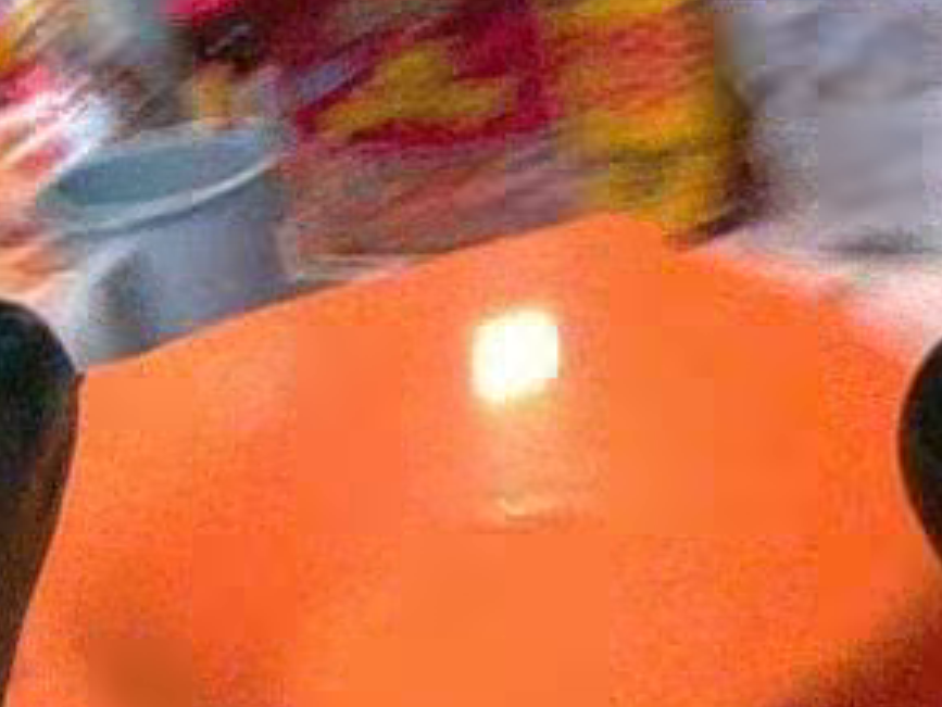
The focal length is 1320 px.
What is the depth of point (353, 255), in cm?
52.3
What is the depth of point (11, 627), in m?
0.089
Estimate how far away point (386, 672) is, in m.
0.281
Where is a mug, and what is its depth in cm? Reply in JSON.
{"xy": [174, 216], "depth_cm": 38.6}
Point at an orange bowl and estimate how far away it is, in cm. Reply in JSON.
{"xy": [536, 516], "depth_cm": 31.1}
